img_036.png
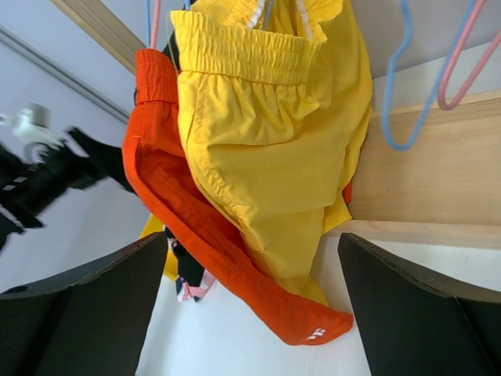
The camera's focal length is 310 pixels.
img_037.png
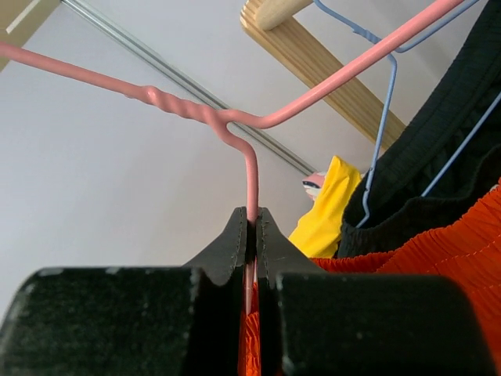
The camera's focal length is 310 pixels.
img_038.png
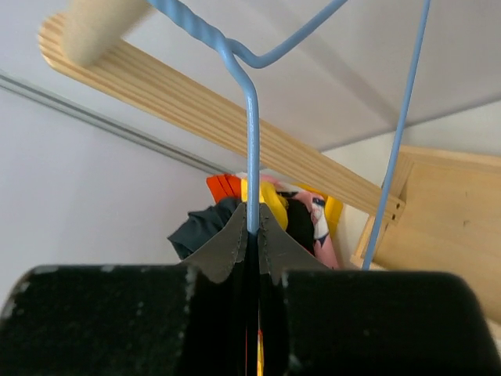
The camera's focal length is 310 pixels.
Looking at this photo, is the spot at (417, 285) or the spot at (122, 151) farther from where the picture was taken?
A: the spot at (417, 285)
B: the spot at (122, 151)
B
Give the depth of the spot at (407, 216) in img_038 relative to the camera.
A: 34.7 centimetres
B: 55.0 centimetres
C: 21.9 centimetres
B
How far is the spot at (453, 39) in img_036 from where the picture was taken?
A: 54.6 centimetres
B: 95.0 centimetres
A
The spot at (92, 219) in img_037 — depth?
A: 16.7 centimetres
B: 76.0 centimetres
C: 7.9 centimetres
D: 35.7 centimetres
B
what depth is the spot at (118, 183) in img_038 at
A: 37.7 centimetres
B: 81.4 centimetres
B
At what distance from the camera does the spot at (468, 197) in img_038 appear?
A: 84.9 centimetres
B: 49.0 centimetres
B
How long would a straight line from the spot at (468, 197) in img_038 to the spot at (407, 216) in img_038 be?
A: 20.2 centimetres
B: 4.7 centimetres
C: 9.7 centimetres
C
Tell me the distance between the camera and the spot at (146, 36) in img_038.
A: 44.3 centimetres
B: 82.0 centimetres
A
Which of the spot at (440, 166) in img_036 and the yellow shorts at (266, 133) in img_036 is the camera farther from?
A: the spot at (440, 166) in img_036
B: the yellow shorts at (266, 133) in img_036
A
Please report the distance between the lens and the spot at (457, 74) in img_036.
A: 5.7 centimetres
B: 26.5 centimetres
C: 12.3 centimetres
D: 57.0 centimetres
D
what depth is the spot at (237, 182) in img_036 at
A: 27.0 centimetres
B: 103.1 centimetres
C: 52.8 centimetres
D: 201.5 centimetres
A
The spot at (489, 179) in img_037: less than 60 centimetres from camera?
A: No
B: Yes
B
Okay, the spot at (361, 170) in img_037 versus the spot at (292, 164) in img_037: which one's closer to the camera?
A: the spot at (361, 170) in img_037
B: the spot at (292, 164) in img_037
A
